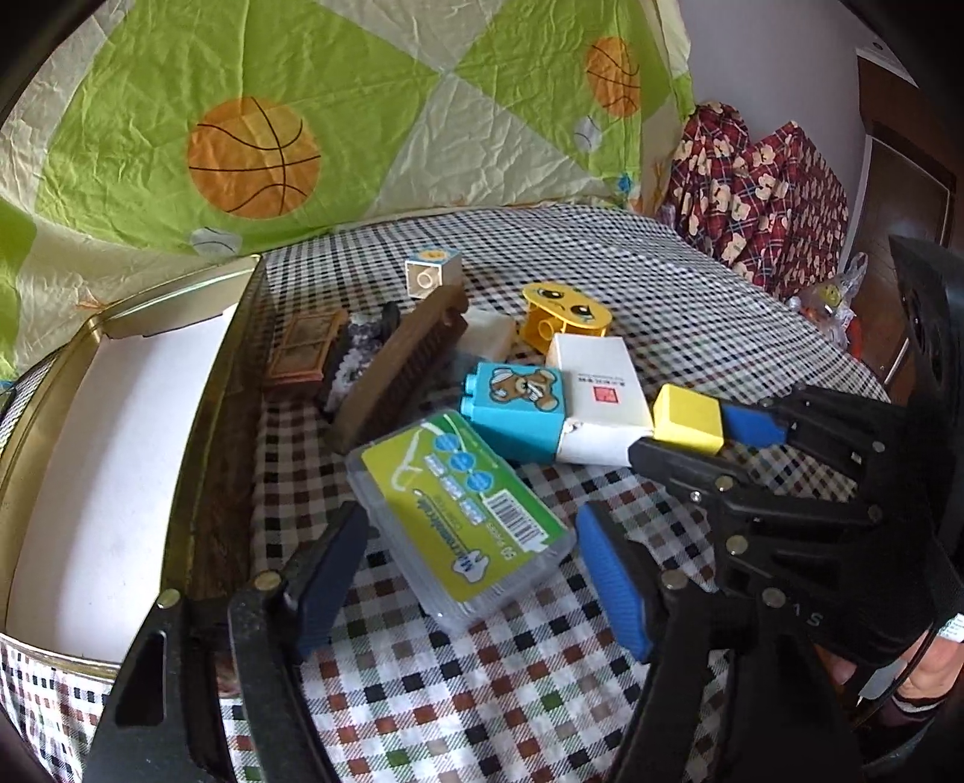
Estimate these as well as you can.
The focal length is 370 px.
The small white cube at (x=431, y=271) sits 27 cm from the camera.
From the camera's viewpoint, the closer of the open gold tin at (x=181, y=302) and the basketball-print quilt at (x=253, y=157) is the open gold tin.
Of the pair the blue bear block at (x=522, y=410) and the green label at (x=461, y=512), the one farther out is the blue bear block.
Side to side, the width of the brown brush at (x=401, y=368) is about 3 cm.
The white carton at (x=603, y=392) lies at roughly 16 cm from the camera.
